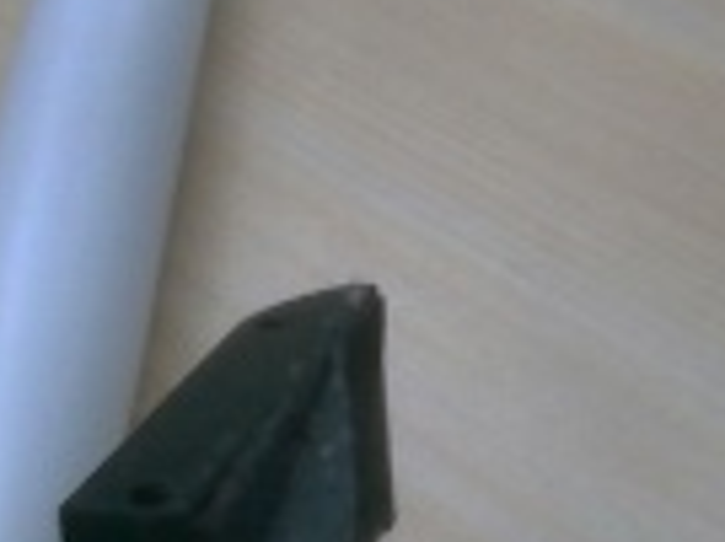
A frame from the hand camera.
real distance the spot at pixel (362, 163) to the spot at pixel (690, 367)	63 mm
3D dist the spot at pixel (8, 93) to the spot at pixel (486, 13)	74 mm
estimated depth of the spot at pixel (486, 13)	199 mm
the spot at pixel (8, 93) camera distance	192 mm
